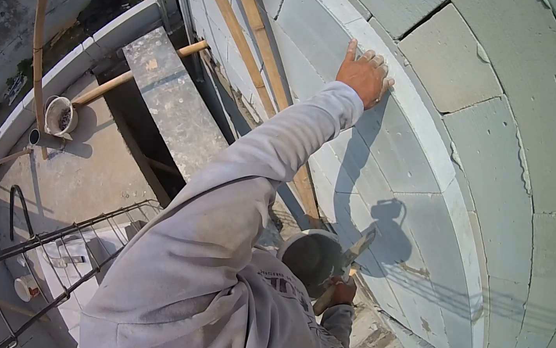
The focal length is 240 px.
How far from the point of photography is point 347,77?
1.257 ft

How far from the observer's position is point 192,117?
1245mm

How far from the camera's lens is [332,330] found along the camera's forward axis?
447mm

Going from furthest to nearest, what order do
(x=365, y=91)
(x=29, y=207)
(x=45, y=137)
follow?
(x=29, y=207)
(x=45, y=137)
(x=365, y=91)

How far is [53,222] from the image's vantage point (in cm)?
116.0

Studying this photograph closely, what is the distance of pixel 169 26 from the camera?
1.42 m

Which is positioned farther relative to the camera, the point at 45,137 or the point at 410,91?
the point at 45,137

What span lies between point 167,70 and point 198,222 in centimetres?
135.9

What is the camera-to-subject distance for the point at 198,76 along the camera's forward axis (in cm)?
218.7

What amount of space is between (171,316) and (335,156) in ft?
2.60

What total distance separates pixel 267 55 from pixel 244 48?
0.09 m

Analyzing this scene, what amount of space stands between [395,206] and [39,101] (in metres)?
1.75

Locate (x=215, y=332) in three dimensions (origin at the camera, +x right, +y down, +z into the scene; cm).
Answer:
(-3.9, 10.8, 13.4)

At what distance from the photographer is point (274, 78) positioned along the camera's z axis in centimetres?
75.7

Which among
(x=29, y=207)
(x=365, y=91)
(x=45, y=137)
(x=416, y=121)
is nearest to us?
(x=365, y=91)

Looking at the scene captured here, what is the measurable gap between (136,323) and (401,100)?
540 mm

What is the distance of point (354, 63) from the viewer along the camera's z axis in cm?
38.4

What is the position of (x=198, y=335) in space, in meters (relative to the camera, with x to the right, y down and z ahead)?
(-0.046, 0.103, 0.120)

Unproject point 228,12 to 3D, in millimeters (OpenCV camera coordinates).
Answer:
(-141, -494, 606)

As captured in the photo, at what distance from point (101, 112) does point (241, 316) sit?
161.6 cm

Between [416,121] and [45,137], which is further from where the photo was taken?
[45,137]

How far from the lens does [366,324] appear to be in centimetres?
190.7
